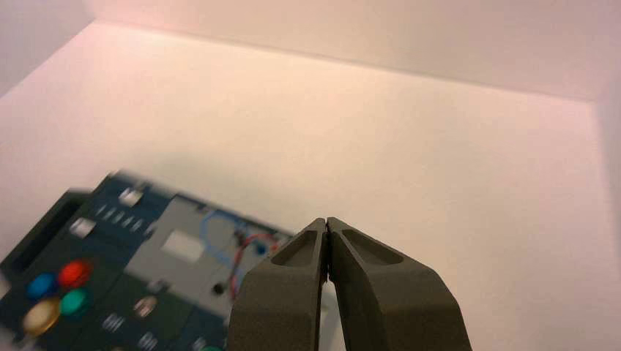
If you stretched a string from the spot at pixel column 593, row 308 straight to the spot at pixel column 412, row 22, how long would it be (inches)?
19.3 in.
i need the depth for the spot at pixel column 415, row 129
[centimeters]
54.0 cm.
